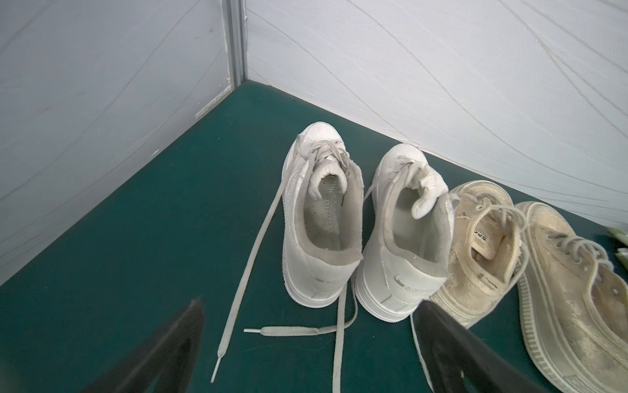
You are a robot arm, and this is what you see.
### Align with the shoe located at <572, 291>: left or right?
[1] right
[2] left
1

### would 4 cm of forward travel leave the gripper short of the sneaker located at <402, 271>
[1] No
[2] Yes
2

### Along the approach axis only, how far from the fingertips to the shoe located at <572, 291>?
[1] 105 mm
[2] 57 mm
1

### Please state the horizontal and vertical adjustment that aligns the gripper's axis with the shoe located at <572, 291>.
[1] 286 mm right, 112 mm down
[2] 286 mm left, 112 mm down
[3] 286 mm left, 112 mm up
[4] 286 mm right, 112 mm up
1

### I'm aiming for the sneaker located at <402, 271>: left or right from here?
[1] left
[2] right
2

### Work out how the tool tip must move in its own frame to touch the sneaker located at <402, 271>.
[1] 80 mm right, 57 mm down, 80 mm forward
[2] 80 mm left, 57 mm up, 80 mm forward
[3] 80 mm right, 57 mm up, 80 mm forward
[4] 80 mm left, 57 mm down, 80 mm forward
1

